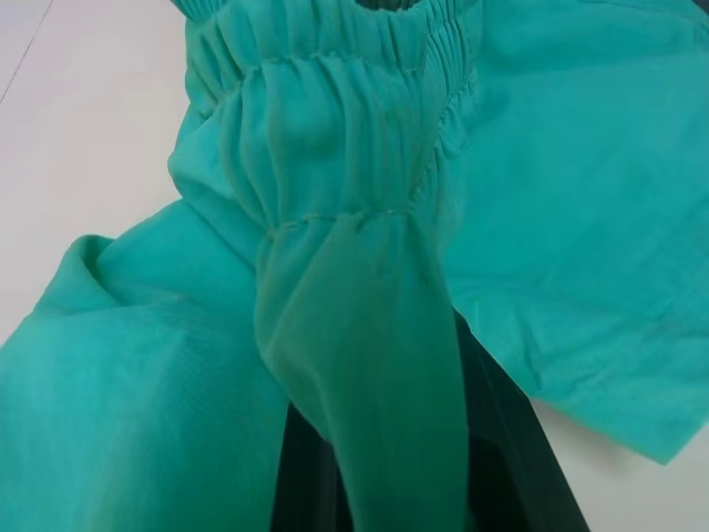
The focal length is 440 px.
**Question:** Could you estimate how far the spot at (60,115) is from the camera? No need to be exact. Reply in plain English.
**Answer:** The depth of the spot at (60,115) is 26cm.

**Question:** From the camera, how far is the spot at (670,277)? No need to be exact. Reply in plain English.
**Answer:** In camera coordinates, the spot at (670,277) has a depth of 15cm.

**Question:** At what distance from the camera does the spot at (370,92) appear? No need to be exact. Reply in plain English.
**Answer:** The estimated depth of the spot at (370,92) from the camera is 7cm.

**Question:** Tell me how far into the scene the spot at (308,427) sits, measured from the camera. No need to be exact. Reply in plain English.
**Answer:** The photo places the spot at (308,427) at a depth of 6cm.

